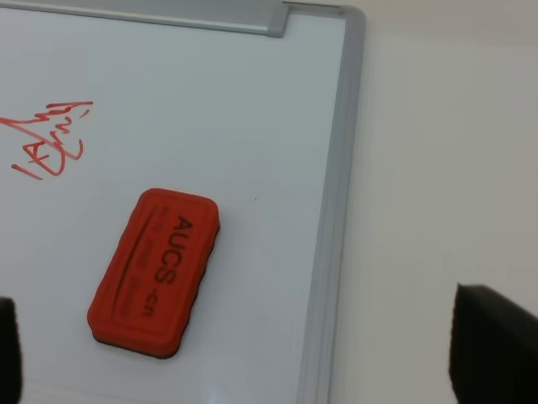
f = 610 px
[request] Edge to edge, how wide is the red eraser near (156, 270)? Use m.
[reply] 0.06 metres, roughly.
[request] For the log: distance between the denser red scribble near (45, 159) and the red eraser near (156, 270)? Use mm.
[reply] ~153 millimetres
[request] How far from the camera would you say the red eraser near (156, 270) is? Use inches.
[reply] Somewhere near 15 inches.
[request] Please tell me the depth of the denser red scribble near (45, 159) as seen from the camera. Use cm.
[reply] I'd say 48 centimetres.
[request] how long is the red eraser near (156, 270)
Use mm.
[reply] Estimated 112 millimetres.
